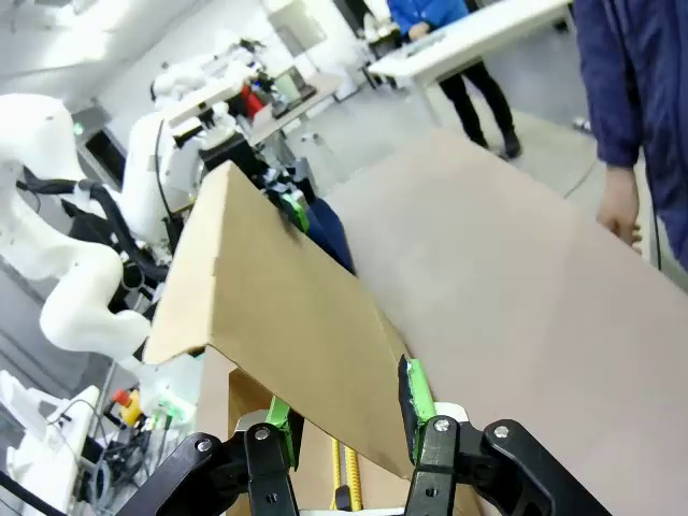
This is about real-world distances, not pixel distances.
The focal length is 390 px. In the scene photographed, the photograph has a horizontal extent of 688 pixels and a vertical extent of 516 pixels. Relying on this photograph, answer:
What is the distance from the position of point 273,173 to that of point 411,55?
1409 mm

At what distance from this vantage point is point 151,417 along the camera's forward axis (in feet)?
2.425

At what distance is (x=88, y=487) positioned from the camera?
0.701 meters

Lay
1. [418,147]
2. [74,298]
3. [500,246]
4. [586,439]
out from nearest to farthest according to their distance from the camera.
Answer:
[586,439]
[500,246]
[74,298]
[418,147]

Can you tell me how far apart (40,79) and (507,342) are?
4167mm

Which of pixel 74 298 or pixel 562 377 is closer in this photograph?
pixel 562 377

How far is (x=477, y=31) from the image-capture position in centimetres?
131.5

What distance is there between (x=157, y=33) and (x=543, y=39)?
4851 mm

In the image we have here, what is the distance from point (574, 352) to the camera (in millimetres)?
305

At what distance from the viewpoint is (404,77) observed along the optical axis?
132.7 centimetres

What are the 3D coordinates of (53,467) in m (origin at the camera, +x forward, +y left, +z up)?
(0.675, 0.717, -0.492)

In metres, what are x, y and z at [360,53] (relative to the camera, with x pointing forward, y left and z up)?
(5.123, -0.228, 3.113)

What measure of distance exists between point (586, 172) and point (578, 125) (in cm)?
46.8

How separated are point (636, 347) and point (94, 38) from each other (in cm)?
439.3

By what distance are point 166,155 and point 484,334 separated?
393 mm

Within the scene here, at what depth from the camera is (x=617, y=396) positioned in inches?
9.88

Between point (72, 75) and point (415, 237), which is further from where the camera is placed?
point (72, 75)

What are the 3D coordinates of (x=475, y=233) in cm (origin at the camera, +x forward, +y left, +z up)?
(49.6, -17.2, 4.4)

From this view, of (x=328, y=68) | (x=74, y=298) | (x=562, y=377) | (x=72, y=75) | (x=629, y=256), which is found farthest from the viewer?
(x=328, y=68)

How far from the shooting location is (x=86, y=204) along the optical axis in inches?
21.33

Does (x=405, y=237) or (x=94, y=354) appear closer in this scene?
(x=405, y=237)

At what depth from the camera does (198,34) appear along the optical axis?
15.058 feet

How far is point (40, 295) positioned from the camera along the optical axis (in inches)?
113.20
